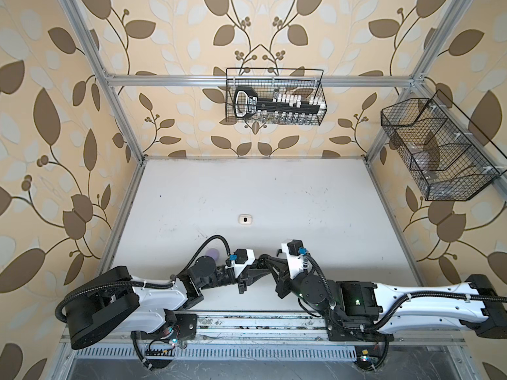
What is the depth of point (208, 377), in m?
0.680
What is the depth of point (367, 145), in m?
1.195
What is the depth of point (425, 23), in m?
0.787
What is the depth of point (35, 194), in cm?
64.3
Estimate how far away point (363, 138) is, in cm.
115.6
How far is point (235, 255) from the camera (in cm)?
61.9
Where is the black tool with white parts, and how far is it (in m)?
(247, 104), 0.857 m
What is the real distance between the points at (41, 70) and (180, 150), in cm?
62.7
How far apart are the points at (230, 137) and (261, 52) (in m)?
0.412
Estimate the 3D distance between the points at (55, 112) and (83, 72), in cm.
25.1
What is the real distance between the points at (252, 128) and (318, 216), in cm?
50.0
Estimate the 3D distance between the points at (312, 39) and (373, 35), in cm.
20.6
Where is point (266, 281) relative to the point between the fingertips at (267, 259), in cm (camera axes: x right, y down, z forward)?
-0.3, 6.8, 1.1
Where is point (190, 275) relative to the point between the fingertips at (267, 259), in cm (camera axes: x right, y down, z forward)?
-20.3, 1.3, -8.5
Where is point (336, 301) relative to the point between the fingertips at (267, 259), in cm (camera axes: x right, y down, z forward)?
12.0, 2.4, -19.5
